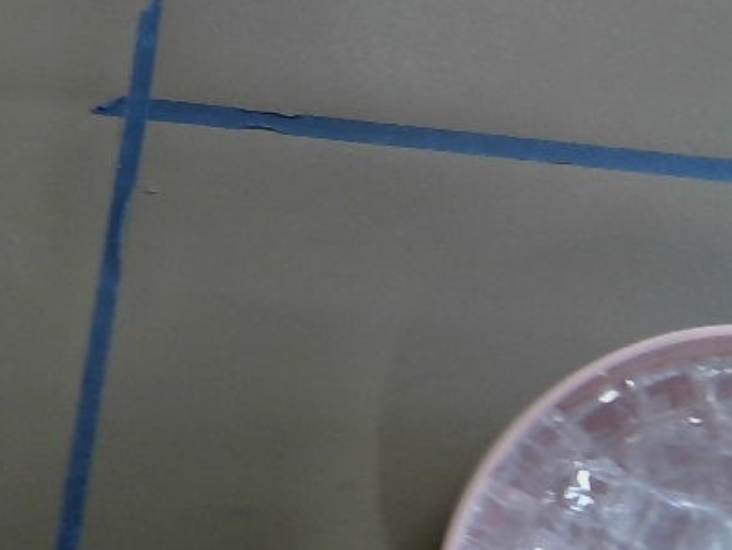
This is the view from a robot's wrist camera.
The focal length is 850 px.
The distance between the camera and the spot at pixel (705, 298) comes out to 0.388 m.
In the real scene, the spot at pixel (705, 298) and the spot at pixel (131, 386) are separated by 0.253 m, point to point.
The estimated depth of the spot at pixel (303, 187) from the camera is 0.378 m.
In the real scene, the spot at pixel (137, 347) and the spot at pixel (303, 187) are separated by 0.102 m, point to point.
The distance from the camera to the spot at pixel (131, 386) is 0.365 m.
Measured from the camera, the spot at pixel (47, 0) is 0.375 m away.
